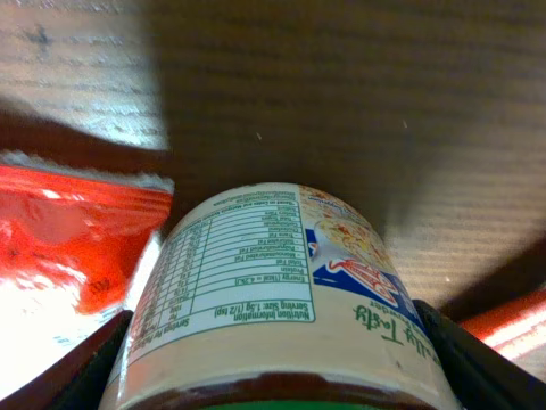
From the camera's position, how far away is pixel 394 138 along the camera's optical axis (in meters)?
0.10

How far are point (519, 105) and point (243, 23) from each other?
72 mm

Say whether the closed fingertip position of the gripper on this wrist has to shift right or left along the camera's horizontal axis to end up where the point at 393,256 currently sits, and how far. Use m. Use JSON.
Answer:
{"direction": "right", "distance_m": 0.039}

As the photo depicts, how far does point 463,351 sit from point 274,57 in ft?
0.24

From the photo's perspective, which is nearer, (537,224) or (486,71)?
(486,71)

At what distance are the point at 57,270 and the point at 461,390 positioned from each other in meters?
0.09

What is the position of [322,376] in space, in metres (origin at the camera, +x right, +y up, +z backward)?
(0.007, -0.026, -0.056)

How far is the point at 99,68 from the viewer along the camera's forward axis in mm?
84

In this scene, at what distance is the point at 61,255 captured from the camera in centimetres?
8.3

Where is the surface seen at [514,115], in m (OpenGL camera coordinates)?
(0.062, 0.023, -0.095)

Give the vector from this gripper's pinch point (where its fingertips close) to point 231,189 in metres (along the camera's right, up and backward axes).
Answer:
(-0.009, 0.038, -0.004)

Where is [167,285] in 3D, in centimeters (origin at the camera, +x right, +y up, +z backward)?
(-2.2, -1.7, -7.7)

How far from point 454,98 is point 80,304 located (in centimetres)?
10.5

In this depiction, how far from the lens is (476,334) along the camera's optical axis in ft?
0.38

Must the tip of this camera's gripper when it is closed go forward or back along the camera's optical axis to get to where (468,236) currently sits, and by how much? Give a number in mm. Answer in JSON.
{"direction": "forward", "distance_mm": 18}

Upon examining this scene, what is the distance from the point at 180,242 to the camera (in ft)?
0.29

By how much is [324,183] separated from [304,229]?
2.4 cm

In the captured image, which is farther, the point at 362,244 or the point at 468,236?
the point at 468,236

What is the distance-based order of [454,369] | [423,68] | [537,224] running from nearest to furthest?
[454,369] → [423,68] → [537,224]

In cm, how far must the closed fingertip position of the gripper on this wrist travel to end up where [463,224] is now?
6.7

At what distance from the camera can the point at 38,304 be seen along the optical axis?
0.274 feet

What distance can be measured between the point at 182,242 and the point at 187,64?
4.2cm

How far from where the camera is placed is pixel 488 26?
0.08 metres

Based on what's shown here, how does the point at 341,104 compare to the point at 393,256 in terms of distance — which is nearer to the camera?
the point at 341,104

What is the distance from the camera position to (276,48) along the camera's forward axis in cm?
8.4

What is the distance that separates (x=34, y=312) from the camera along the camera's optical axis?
84 mm

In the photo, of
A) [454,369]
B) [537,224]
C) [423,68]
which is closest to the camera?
[454,369]
